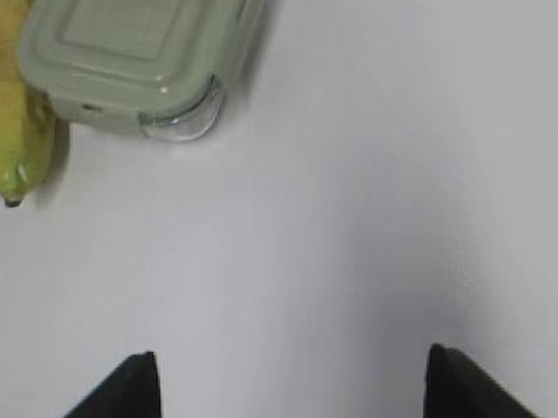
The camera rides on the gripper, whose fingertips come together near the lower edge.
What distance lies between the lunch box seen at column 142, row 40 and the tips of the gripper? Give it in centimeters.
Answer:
23.7
